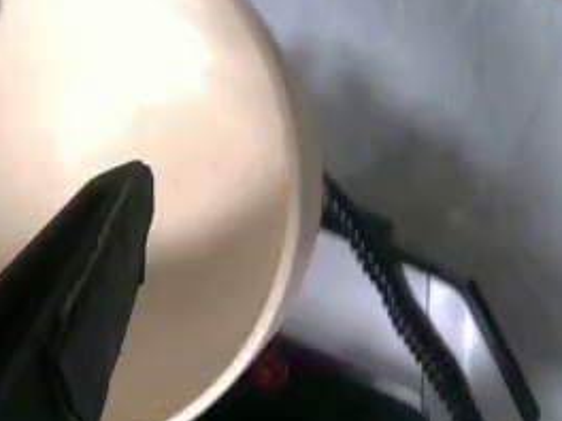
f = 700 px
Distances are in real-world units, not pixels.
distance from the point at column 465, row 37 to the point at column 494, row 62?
0.041 metres.
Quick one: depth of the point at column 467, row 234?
0.726 metres.
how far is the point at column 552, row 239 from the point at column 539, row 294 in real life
0.059 metres.
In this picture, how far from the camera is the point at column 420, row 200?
0.744 metres.
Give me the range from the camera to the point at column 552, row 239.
0.691 metres.
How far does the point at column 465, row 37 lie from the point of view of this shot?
0.709 metres.
